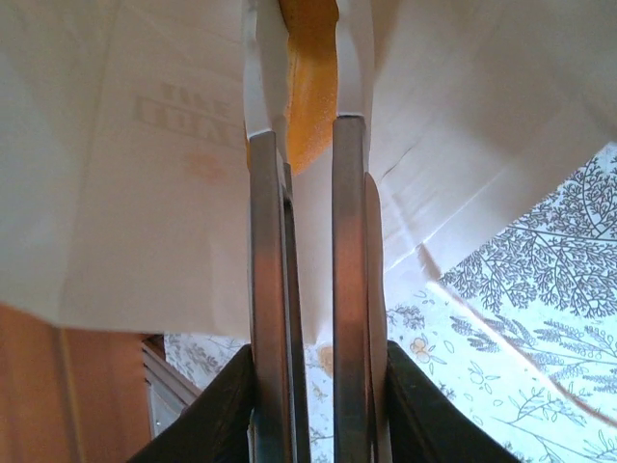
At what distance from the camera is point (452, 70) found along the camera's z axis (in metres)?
0.210

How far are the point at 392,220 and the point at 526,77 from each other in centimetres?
11.3

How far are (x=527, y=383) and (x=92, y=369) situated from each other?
1.998 ft

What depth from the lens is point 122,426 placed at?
64.2 centimetres

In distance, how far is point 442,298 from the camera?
9.57 inches

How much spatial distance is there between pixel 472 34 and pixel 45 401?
2.224ft

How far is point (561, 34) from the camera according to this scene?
17.4cm

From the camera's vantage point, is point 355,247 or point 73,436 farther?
point 73,436

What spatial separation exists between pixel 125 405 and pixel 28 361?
7.35 inches

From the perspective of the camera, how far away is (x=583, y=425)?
19.9cm

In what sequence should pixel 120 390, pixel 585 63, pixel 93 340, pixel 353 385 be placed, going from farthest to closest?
1. pixel 120 390
2. pixel 93 340
3. pixel 585 63
4. pixel 353 385

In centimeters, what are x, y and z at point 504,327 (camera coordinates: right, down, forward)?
(11.4, 5.4, 21.9)

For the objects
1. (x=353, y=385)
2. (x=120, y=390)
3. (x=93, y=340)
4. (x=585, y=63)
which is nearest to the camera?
(x=353, y=385)

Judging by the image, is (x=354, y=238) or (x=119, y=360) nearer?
(x=354, y=238)

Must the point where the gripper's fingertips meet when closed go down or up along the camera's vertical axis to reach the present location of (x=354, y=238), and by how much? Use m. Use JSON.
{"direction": "up", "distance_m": 0.031}

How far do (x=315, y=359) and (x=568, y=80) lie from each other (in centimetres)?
27.4

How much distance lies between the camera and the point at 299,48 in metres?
0.127

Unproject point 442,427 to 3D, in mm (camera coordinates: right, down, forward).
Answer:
(21, 31, 60)

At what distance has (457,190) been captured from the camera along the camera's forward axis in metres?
0.225

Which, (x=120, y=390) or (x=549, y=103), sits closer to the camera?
(x=549, y=103)

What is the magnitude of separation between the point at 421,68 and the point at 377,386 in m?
0.201

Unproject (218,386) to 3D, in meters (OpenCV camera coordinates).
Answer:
(-0.018, 0.030, 0.074)

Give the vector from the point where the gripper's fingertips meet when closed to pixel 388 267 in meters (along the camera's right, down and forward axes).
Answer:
(0.054, -0.009, 0.173)

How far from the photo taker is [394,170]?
252mm

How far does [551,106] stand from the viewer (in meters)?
0.182

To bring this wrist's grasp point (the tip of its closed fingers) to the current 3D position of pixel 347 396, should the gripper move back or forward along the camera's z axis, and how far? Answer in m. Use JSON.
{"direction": "back", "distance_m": 0.025}

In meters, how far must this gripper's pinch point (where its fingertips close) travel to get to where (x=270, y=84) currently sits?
0.074
